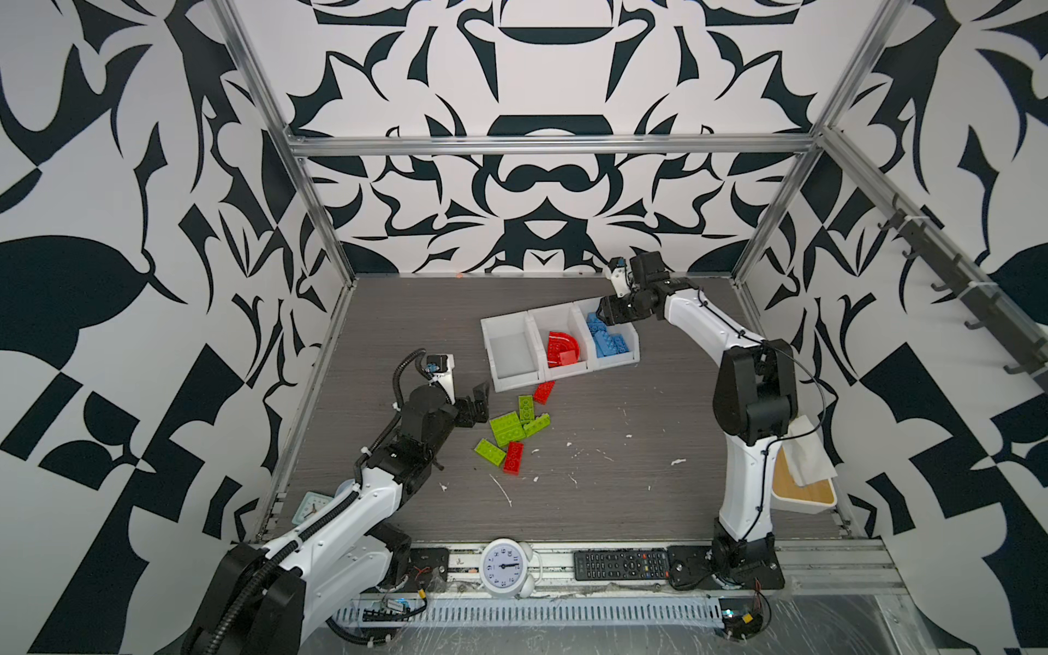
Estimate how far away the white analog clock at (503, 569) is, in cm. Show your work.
Endpoints: (477, 569), (529, 569)
Actual span ~ 9.0 cm
Span in the image = 529 - 477 = 52 px
Focal length ~ 410 px
Distance from the camera = focal length * actual span / span in the image = 410 * 9.0 / 52 = 71.0 cm
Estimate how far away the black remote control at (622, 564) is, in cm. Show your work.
Endpoints: (573, 564), (671, 564)
Actual span ~ 18.0 cm
Span in the image = 671 - 573 = 98 px
Distance from the camera = focal length * actual span / span in the image = 410 * 18.0 / 98 = 75.3 cm
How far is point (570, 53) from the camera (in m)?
0.83
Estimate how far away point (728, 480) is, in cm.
65.3
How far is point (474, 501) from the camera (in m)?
0.84
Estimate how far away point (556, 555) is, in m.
0.78
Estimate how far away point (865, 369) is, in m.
0.82
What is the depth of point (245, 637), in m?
0.40
